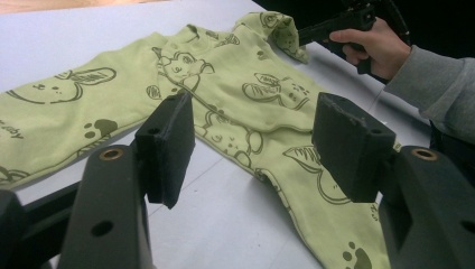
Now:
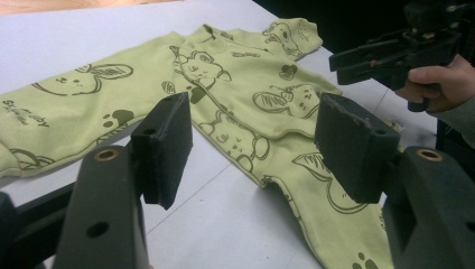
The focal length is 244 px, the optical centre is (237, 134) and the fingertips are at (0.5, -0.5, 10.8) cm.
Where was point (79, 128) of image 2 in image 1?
[58, 138]
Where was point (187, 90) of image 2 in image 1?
[173, 92]
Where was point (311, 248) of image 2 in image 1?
[302, 236]
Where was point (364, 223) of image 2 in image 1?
[355, 213]
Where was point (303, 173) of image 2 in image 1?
[292, 165]
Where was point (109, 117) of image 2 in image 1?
[90, 126]
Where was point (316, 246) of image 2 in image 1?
[307, 234]
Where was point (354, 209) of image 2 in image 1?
[345, 199]
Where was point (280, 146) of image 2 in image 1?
[272, 138]
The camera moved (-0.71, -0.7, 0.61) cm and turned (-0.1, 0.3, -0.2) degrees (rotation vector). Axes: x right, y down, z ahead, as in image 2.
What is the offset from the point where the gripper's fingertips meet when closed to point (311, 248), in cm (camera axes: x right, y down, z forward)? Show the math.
In image 1: (302, 236)
Lens distortion: small
Corrected for the turn = (302, 236) rotated by (0.1, -0.3, 0.2) degrees = (300, 236)
Parallax in y = 236 - 248 = -12 px
Pixels from centre = 236 - 134 = 102 px
Depth = (focal length * move down - pixels from centre * move ahead) / parallax = (244 * (-0.7) - 102 * 0.61) / (-12) = (-170.8 - 62.22) / (-12) = -233.02 / (-12) = 19.4 cm
Right of the camera = (x - centre x) * depth / focal length = (311 - 237) * 19.4 / 244 = 5.9 cm
Down from the camera = (y - centre y) * depth / focal length = (248 - 134) * 19.4 / 244 = 9.1 cm
From the fingertips = (right, down, depth) - fingertips = (5.9, 9.1, 19.4) - (0.5, -0.5, 10.8) = (5.4, 9.6, 8.6) cm
Between the fingers? no
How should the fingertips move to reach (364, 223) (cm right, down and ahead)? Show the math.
In image 1: (355, 213)
Lens distortion: small
Corrected for the turn = (355, 213) rotated by (0.1, -0.3, 0.2) degrees = (353, 213)
Parallax in x = 353 - 364 = -11 px
Pixels from centre = 353 - 237 = 116 px
Depth = (focal length * move right - pixels from centre * move ahead) / parallax = (244 * (-0.71) - 116 * 0.61) / (-11) = (-173.24 - 70.76) / (-11) = -244 / (-11) = 22.2 cm
Right of the camera: about 11.7 cm
Down from the camera: about 8.2 cm
From the fingertips = (right, down, depth) - fingertips = (11.7, 8.2, 22.2) - (0.5, -0.5, 10.8) = (11.2, 8.7, 11.4) cm
Between the fingers? no
